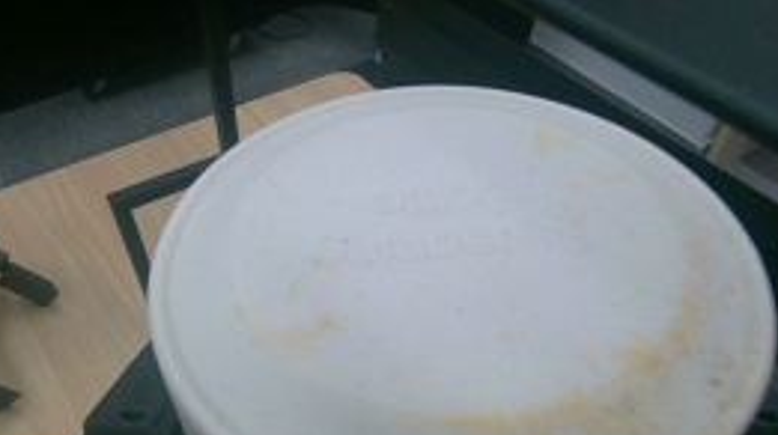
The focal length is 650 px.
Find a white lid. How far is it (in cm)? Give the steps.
Position in the image: (463, 305)
Edges: (153, 309), (770, 309)
Span in pixels = 770 - 153 = 617 px
Actual span: about 6.1 cm
Depth = focal length * actual span / span in pixels = 650 * 6.1 / 617 = 6.4 cm
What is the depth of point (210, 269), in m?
0.067
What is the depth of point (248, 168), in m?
0.077
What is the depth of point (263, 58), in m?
1.759
